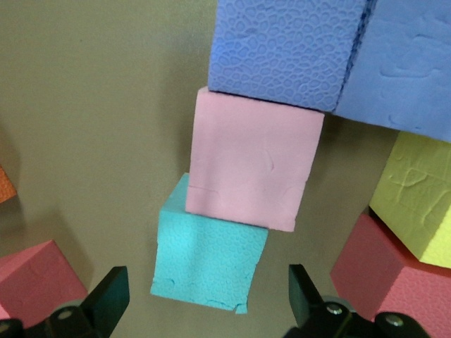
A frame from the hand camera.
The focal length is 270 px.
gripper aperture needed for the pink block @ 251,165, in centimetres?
5.7 cm, roughly.

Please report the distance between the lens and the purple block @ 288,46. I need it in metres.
Around 0.112 m.

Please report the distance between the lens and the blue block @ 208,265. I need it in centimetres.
Looks like 14.8 cm.

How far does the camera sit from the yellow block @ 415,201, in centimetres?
Around 15.3 cm.

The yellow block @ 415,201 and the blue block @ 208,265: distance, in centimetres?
12.1 cm

